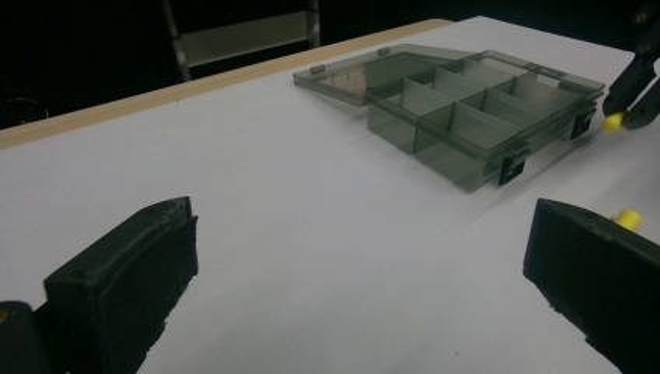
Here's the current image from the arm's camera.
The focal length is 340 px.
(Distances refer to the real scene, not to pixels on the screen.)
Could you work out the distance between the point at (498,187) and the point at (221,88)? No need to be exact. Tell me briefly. Best guess: 33 centimeters.
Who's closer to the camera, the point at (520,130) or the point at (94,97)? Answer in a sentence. The nearer one is the point at (520,130).
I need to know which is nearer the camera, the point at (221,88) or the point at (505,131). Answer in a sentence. The point at (505,131) is in front.
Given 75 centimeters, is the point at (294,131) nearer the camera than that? yes
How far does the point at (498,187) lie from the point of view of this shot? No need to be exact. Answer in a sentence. Its depth is about 27 centimeters.
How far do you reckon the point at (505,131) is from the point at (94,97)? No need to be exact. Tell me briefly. Looks like 143 centimeters.
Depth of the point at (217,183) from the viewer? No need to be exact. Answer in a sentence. Its depth is about 28 centimeters.
